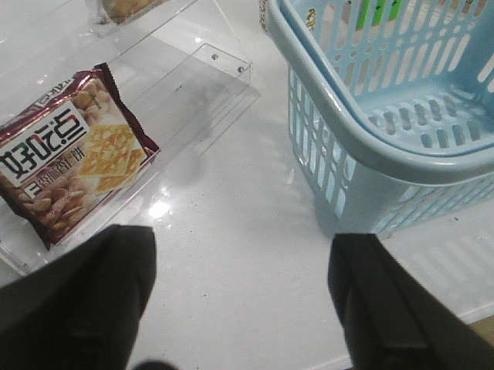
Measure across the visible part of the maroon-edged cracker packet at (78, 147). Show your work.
Physical size ≈ 13.6 cm
Edges: (6, 200), (129, 111)
Apparent size = √((129 - 6)² + (200 - 111)²) = 152 px
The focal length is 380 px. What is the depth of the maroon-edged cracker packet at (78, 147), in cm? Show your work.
Depth = focal length · physical size / apparent size = 380 · 13.6 / 152 = 34.0 cm
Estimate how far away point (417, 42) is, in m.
0.43
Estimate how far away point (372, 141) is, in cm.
22.4
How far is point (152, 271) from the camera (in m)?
0.11
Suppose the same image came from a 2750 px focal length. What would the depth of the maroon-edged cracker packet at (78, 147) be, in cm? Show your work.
Depth = focal length · physical size / apparent size = 2750 · 13.6 / 152 = 246.1 cm
